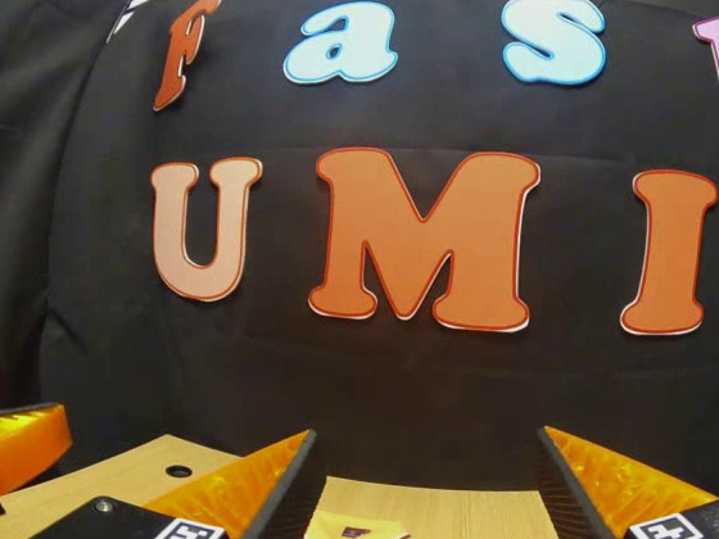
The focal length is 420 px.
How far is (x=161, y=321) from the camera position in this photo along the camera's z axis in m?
0.81

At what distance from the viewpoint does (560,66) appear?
0.60 metres

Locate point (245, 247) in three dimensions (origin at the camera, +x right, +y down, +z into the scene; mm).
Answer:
(-211, -45, 738)

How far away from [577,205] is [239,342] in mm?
659

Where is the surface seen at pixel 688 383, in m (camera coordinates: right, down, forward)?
(0.571, 0.242, 0.530)

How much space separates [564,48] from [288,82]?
1.793 ft

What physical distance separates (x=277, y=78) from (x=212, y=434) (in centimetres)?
85.2

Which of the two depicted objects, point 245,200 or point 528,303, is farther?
point 245,200

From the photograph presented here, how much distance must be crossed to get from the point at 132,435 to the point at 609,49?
1.41m

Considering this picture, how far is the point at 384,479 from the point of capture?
70.4 cm

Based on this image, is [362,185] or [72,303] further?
[72,303]

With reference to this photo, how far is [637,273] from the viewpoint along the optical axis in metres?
0.56

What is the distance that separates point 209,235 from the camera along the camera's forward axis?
76.6 cm

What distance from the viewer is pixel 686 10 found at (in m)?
0.52

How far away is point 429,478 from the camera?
0.68 metres

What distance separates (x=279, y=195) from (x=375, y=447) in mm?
549

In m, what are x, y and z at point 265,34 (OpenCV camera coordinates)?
(-0.235, -0.590, 0.768)

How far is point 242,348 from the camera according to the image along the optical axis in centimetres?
75.0

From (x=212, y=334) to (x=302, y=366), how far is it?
0.661 ft

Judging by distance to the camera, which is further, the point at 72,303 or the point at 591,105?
the point at 72,303

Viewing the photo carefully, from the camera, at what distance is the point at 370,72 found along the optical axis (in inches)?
27.37
